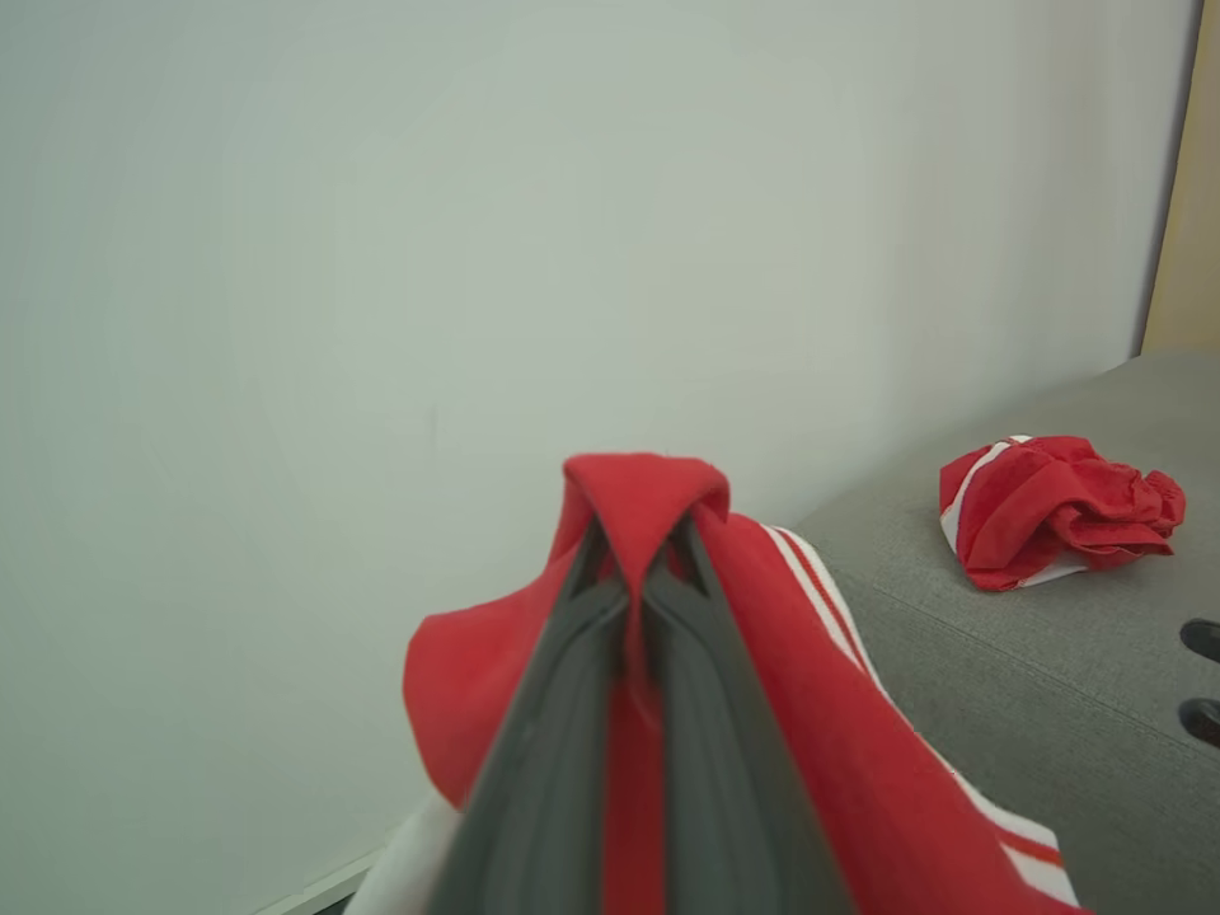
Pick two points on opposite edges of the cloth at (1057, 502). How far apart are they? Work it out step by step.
Real size: about 18.8 cm
Edges: (942, 527), (1171, 478)
Apparent size = sqrt((1171 - 942)^2 + (527 - 478)^2) = 234 px
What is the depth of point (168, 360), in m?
0.40
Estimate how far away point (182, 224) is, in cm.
38.8
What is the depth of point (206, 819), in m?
0.50
